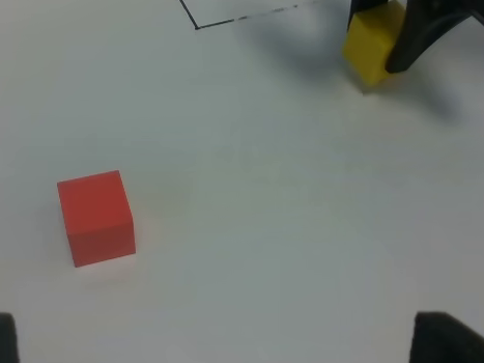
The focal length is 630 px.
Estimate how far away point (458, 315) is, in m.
0.391
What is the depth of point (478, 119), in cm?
49.1
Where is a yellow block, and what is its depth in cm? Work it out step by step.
Position in the image: (375, 28)
Endpoints: (362, 80), (380, 5)
Size in pixels = √((380 − 362)² + (80 − 5)²) = 77 px
True size ≈ 5.7 cm
Distance = focal length × true size / size in pixels = 630 × 5.7 / 77 = 46.6 cm
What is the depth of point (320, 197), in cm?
44.2
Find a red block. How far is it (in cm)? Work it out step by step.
Position in the image: (94, 201)
Endpoints: (88, 177), (107, 259)
Size in pixels = √((107 − 88)² + (259 − 177)²) = 84 px
True size ≈ 5.4 cm
Distance = focal length × true size / size in pixels = 630 × 5.4 / 84 = 40.5 cm
